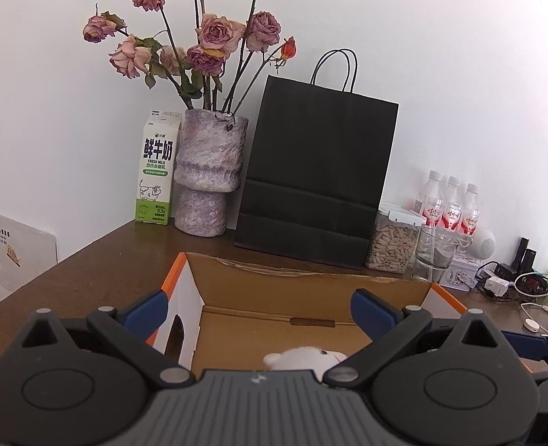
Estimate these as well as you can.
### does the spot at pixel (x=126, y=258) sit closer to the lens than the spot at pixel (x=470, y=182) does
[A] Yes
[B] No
A

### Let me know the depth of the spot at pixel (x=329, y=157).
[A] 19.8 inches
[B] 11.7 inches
A

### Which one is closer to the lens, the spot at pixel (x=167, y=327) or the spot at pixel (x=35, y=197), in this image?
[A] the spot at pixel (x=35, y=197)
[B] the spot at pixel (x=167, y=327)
B

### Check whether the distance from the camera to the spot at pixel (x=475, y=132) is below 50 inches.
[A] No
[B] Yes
B

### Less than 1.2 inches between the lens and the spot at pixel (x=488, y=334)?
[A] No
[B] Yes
A

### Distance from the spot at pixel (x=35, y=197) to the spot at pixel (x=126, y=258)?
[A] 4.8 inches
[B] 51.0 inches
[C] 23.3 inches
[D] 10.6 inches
C

